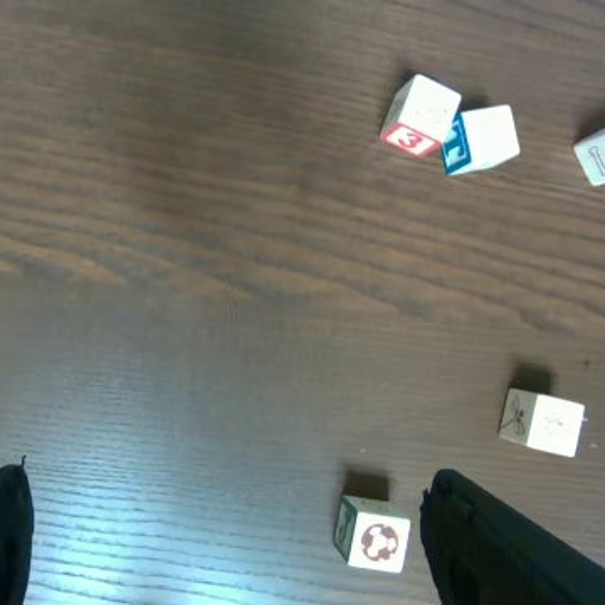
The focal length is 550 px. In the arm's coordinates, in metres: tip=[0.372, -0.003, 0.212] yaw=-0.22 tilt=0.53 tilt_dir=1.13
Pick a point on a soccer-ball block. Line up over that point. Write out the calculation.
Soccer-ball block: at (372, 526)
Where the gripper would land: (177, 385)
Error right in the image ≈ 0.103 m
Error up in the image ≈ -0.073 m
Image right, in the arm's axes = (cos(yaw), sin(yaw)) = (cos(-0.22), sin(-0.22)) = (0.976, -0.218)
Image up, in the arm's axes = (-sin(yaw), cos(yaw)) = (0.218, 0.976)
Move = error right × image right + error up × image up = 0.103 × (0.976, -0.218) + (-0.073) × (0.218, 0.976) = (0.085, -0.094) m
New position = tip + move = (0.372, -0.003) + (0.085, -0.094) = (0.457, -0.097) m
Distance to move = √(0.085² + (-0.094)²) = 0.127 m
Already lined up (within 0.02 m)? 0.127 ≥ 0.02, so no
